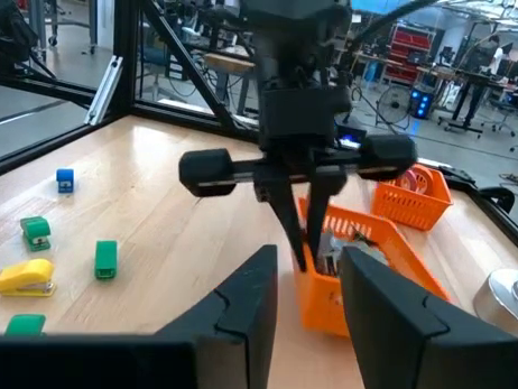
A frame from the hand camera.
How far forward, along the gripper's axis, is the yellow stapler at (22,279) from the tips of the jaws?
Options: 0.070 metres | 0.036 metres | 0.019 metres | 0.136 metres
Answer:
0.136 metres
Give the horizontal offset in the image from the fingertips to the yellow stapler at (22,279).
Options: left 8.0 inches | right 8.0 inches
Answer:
left 8.0 inches
